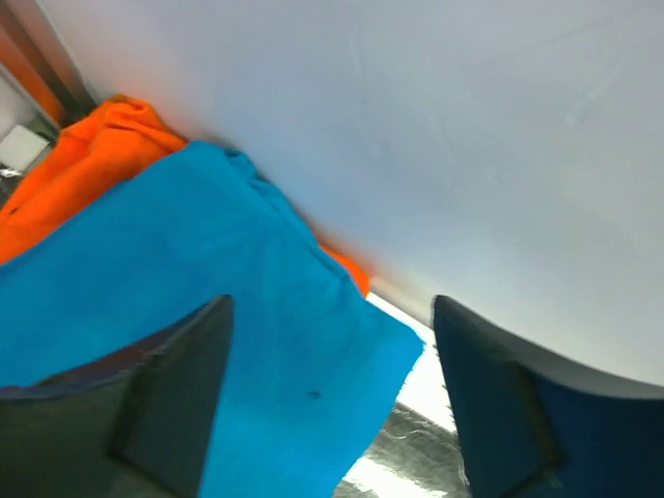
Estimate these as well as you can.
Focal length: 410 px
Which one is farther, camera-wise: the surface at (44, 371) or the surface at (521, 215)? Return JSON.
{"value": "surface at (44, 371)"}

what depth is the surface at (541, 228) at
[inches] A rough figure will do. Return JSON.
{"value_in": 5}

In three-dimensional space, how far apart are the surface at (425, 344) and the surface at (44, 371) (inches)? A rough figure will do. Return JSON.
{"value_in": 9}

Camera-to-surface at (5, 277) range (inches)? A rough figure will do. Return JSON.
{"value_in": 7}

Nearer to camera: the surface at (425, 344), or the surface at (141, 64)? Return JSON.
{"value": "surface at (141, 64)"}

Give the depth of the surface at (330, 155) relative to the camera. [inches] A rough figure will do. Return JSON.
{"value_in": 6}

